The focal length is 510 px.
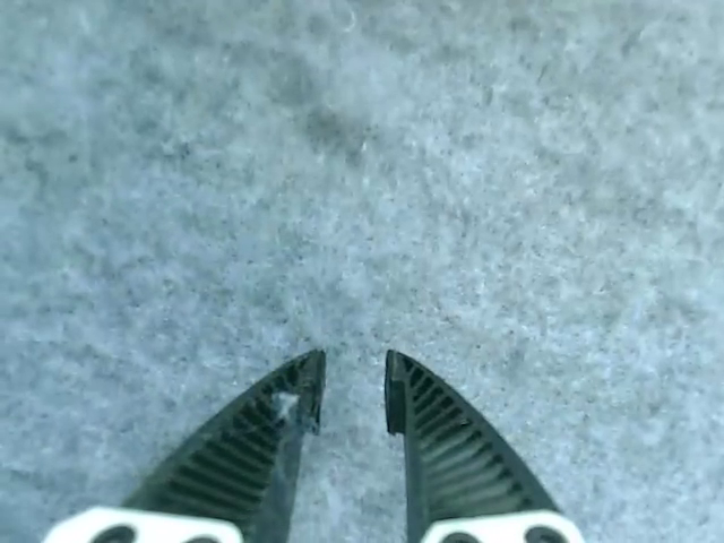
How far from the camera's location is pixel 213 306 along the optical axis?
0.428ft

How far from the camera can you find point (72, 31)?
0.429ft

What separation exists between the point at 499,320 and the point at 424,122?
0.192ft

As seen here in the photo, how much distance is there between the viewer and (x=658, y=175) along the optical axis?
0.150 metres

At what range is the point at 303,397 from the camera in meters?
0.103

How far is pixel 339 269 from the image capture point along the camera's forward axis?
0.135m

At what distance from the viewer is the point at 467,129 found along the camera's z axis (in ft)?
0.470

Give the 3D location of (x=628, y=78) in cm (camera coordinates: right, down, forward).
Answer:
(7.5, -5.7, 15.1)

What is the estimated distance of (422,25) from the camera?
14.4 cm

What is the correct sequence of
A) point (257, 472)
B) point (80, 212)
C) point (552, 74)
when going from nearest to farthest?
point (257, 472) → point (80, 212) → point (552, 74)

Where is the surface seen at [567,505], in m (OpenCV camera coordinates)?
(0.052, 0.063, 0.138)

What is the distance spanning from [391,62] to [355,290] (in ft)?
0.210

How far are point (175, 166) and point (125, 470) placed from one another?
0.250 ft

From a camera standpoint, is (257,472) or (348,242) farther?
(348,242)

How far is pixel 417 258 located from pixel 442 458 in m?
0.056

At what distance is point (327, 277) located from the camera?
135 mm

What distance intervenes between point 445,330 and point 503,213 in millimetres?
37

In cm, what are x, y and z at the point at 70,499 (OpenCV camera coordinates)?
(-7.3, 5.4, 12.2)

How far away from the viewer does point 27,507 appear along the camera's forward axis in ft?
0.396

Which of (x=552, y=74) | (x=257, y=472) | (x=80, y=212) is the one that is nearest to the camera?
(x=257, y=472)

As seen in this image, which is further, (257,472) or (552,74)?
(552,74)

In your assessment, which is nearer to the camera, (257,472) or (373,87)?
(257,472)

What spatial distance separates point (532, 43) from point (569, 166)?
3.7cm
